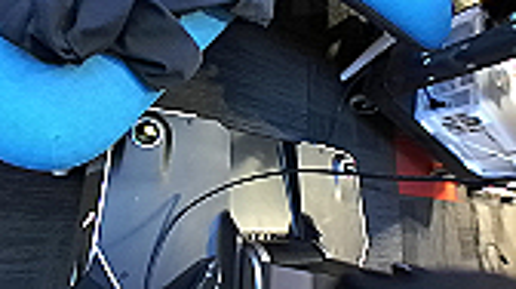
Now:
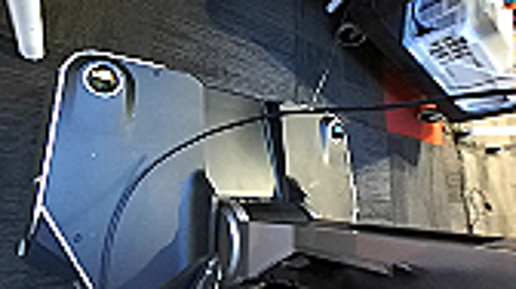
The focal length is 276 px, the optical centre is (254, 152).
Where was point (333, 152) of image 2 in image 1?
[345, 188]
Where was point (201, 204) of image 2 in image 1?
[226, 243]
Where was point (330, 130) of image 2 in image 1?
[342, 167]
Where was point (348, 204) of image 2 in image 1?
[357, 239]
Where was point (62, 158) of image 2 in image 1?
[113, 203]
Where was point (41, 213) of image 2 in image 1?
[96, 254]
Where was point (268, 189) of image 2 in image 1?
[284, 225]
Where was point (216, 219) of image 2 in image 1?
[240, 258]
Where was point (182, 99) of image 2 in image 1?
[211, 146]
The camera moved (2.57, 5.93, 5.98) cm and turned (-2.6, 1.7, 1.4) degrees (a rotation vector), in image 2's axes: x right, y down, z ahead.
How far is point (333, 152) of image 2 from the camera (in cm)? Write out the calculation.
In image 1: (345, 188)
Lens distortion: small
Without the rotation = (345, 188) rotated by (2.6, -1.7, -1.4) degrees = (336, 173)
Parallax in y = 173 - 152 = 21 px
Pixels from centre = 173 - 152 = 21 px
Depth = (focal length * move down - pixels from centre * move ahead) / parallax = (276 * 5.93 - 21 * 5.98) / 21 = (1636.68 - 125.58) / 21 = 1511.1 / 21 = 72.0 cm
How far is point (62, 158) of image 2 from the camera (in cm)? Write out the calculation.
In image 1: (113, 203)
Lens distortion: small
Without the rotation = (113, 203) rotated by (2.6, -1.7, -1.4) degrees = (105, 194)
Parallax in x = 105 - 62 = 43 px
Pixels from centre = 105 - 254 = -149 px
Depth = (focal length * move right - pixels from centre * move ahead) / parallax = (276 * 2.57 - (-149) * 5.98) / 43 = (709.32 - (-891.02)) / 43 = 1600.34 / 43 = 37.2 cm
